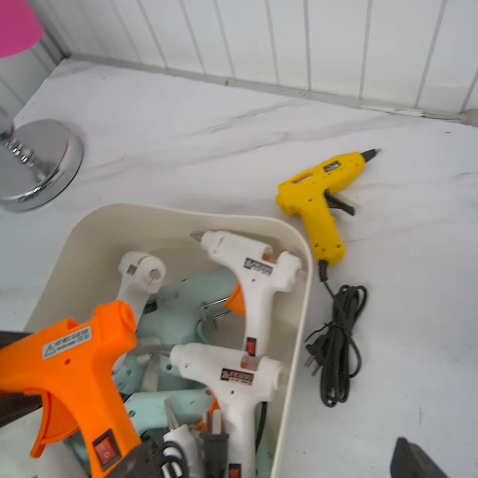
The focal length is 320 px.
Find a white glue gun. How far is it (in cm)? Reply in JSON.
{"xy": [264, 278], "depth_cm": 28.5}
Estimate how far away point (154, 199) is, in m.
0.434
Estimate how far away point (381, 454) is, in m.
0.278
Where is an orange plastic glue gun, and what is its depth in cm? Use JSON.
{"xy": [58, 365], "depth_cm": 18.0}
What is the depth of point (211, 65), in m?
0.529
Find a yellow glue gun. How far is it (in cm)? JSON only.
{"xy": [305, 197], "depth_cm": 36.6}
